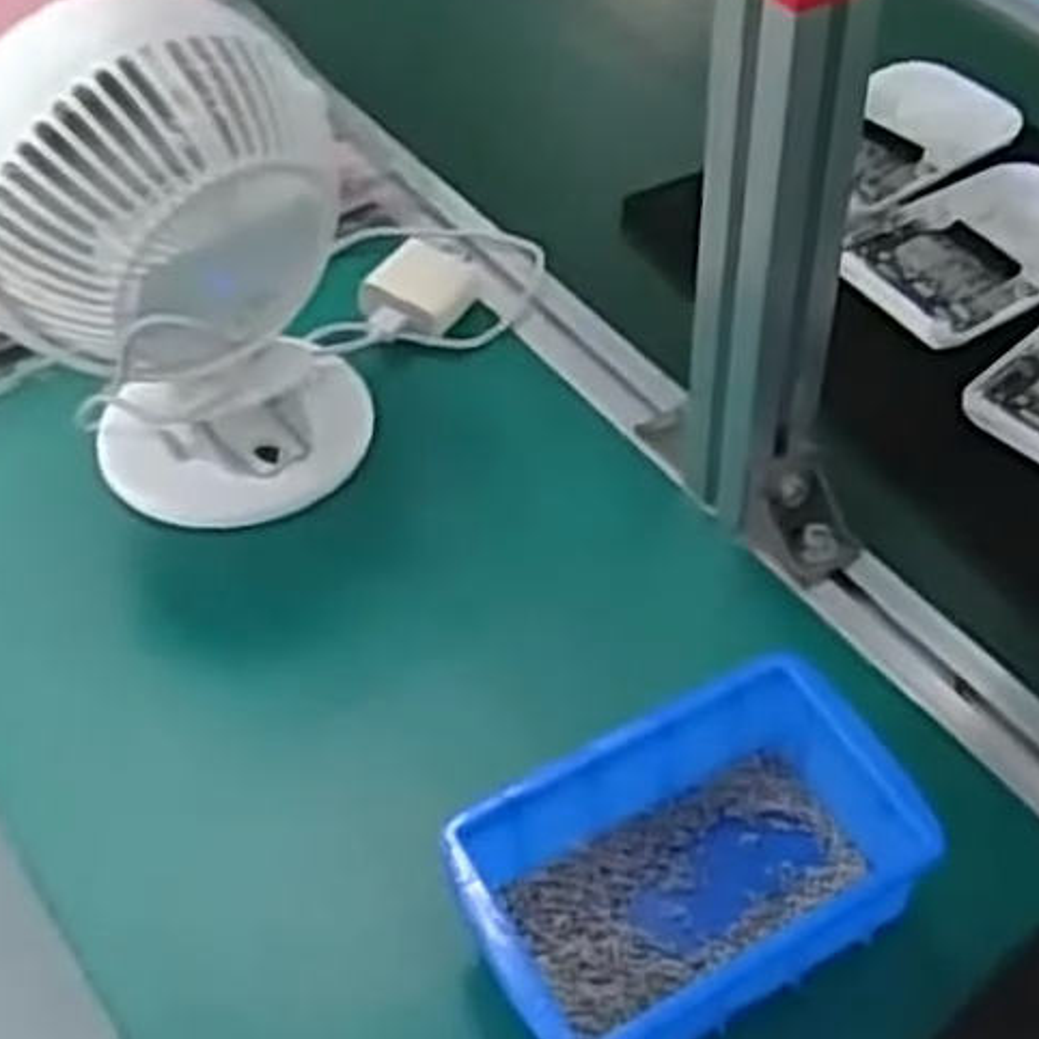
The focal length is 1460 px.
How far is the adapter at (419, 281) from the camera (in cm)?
71.6
